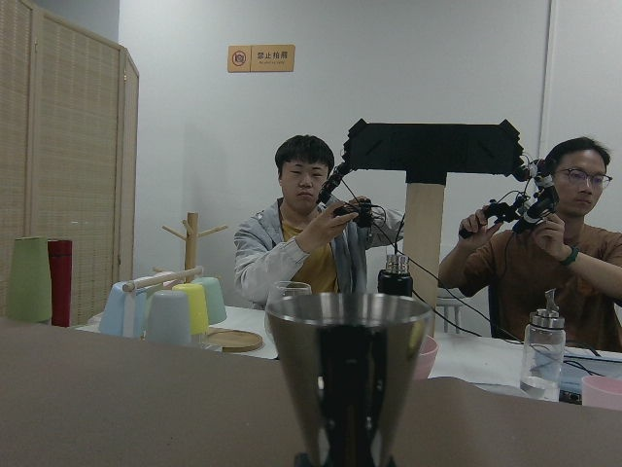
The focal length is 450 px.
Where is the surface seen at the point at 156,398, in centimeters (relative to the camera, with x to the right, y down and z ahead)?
(-16.4, 17.3, 48.1)

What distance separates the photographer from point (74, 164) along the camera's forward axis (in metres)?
1.722

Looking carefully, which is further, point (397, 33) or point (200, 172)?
point (200, 172)

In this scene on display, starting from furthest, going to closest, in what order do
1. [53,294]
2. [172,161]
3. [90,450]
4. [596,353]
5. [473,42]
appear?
[172,161], [473,42], [596,353], [53,294], [90,450]

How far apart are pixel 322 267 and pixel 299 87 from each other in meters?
1.471

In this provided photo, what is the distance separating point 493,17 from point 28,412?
262.9 cm

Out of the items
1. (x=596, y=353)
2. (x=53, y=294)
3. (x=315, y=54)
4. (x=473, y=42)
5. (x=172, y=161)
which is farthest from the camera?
(x=172, y=161)

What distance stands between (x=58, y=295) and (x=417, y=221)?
0.824 meters

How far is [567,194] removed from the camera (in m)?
1.444

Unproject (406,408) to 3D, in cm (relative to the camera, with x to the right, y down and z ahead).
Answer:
(10.4, 18.7, 49.2)

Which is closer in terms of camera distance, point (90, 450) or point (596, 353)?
point (90, 450)

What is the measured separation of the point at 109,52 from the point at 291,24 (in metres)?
1.123

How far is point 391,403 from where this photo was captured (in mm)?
131

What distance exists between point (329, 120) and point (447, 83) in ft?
2.158

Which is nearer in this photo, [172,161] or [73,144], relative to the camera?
[73,144]

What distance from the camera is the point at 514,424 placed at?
468 mm

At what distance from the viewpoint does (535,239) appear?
4.361 feet

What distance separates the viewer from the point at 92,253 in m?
1.827

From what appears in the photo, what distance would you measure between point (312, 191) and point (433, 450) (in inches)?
44.83

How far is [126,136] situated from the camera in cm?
201.7

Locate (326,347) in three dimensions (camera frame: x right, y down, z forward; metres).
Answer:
(0.004, 0.032, 0.129)

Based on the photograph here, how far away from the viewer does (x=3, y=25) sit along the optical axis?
54.41 inches

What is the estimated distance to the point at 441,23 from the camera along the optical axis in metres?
2.413
